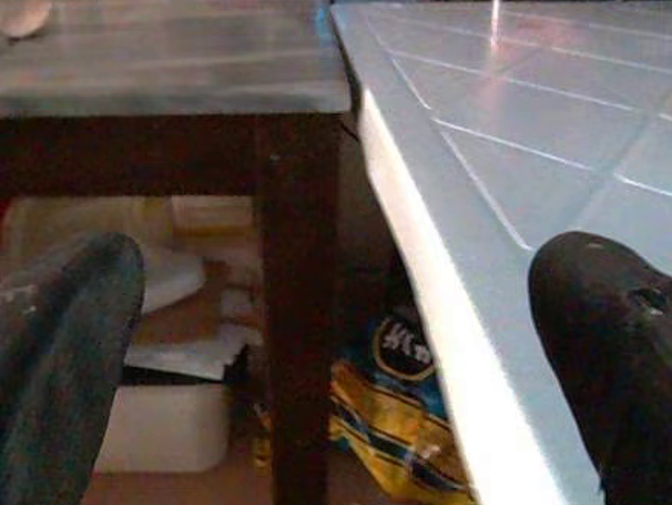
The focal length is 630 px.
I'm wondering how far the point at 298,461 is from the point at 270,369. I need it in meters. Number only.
0.144
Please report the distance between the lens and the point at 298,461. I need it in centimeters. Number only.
65.1
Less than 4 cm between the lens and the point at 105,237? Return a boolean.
false
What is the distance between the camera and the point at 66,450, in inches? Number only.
2.8
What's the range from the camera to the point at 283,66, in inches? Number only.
17.7
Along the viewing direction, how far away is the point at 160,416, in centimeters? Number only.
85.7
